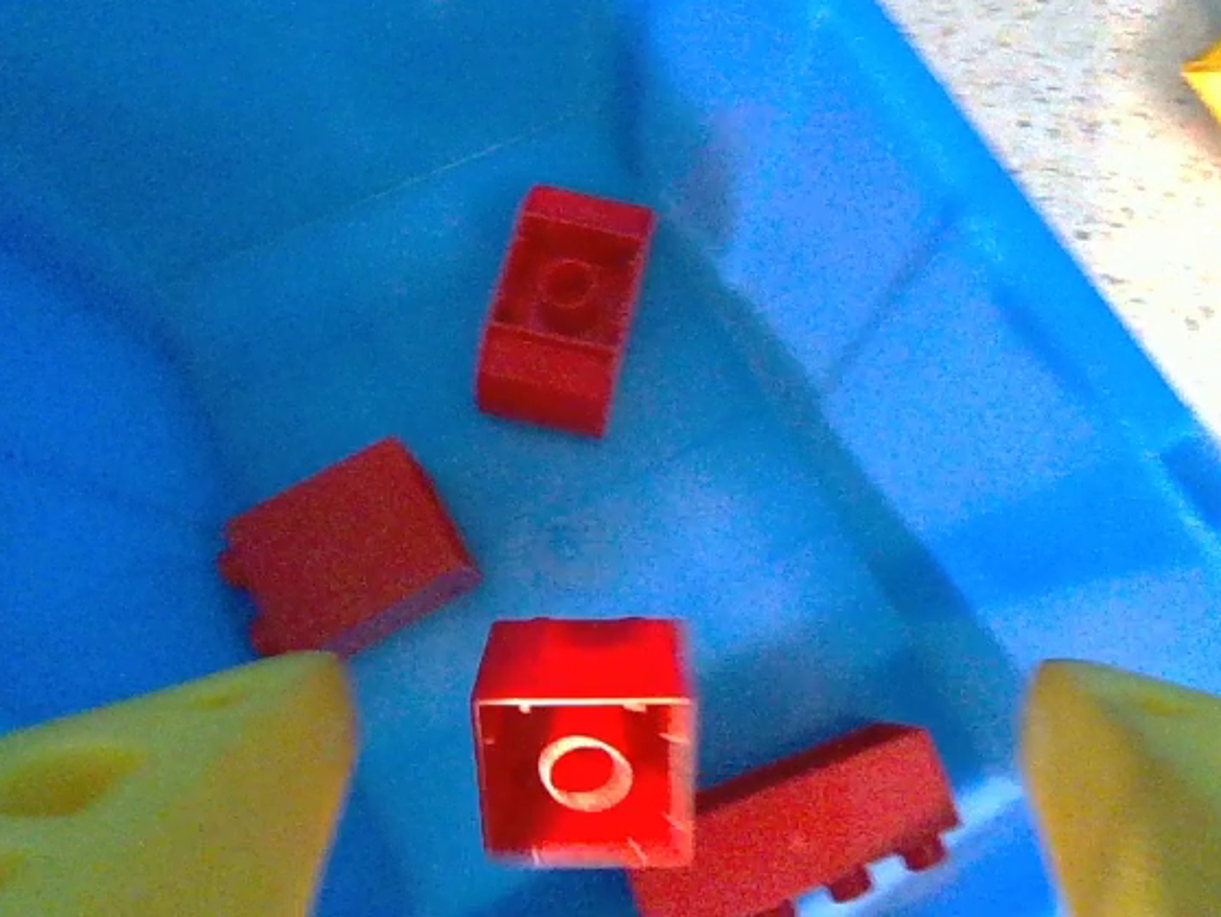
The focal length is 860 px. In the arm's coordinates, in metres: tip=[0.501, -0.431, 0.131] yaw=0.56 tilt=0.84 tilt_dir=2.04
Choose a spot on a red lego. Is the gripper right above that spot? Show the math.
Red lego: at (572, 276)
Going straight down, the gripper lands at: (638, 709)
Gap right in the picture ~ -0.020 m
Gap up in the picture ~ 0.096 m
Picture right, in the arm's axes = (cos(yaw), sin(yaw)) = (cos(0.56), sin(0.56)) = (0.847, 0.531)
Picture up, in the arm's axes = (-sin(yaw), cos(yaw)) = (-0.531, 0.847)
Move = gap right * picture right + gap up * picture up = -0.020 * (0.847, 0.531) + 0.096 * (-0.531, 0.847) = (-0.068, 0.071) m
New position = tip + move = (0.501, -0.431) + (-0.068, 0.071) = (0.433, -0.360) m
Length of the move = sqrt((-0.068)**2 + 0.071**2) = 0.098 m
Lined up (within 0.02 m)? 0.098 >= 0.02, so no
